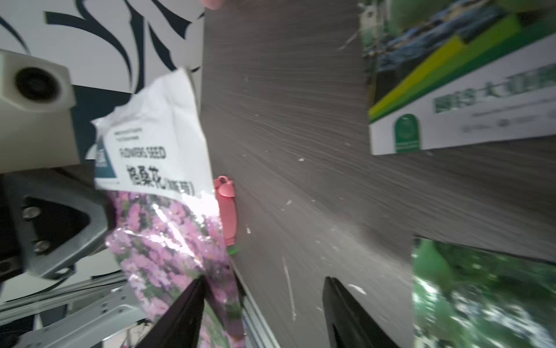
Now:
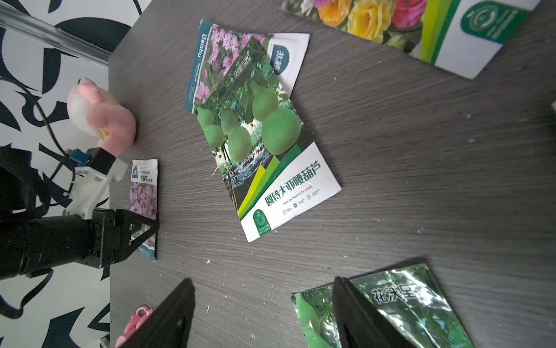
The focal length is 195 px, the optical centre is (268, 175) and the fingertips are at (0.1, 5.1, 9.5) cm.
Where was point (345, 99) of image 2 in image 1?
out of view
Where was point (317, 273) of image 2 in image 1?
[485, 232]
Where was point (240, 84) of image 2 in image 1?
out of view
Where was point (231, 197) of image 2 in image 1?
[368, 87]
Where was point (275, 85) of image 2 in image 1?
out of view
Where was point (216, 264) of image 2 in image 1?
[310, 165]
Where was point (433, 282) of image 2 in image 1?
out of view
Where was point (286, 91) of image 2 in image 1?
out of view
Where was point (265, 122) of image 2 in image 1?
out of view
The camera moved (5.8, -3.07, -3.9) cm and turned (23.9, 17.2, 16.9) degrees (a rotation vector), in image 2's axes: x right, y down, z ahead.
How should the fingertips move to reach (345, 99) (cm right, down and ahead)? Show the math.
Same point in image 1: out of view, so can't triangulate
Depth by eye ≈ 15.9 cm
Right of the camera ≈ 6.3 cm
Down from the camera ≈ -5.8 cm
From the fingertips = (right, down, depth) - fingertips = (6.3, -5.8, 15.9) - (0.1, 5.1, 9.5) = (6.2, -10.9, 6.4) cm
Between the fingers? no
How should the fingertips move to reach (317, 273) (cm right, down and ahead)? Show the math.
Same point in image 1: (485, 232)
Lens distortion: small
Corrected for the turn = (485, 232) rotated by (-23.9, -17.2, -16.9) degrees = (419, 251)
Parallax in x = 419 - 317 = 102 px
Pixels from centre = 419 - 268 = 151 px
Depth = (focal length · move right - pixels from centre · move ahead) / parallax = (195 · 5.8 - 151 · (-3.9)) / 102 = (1131 - (-588.9)) / 102 = 1719.9 / 102 = 16.9 cm
Right of the camera ≈ 4.3 cm
Down from the camera ≈ 7.9 cm
From the fingertips = (right, down, depth) - fingertips = (4.3, 7.9, 16.9) - (0.1, 5.1, 9.5) = (4.2, 2.8, 7.4) cm
Between the fingers? no
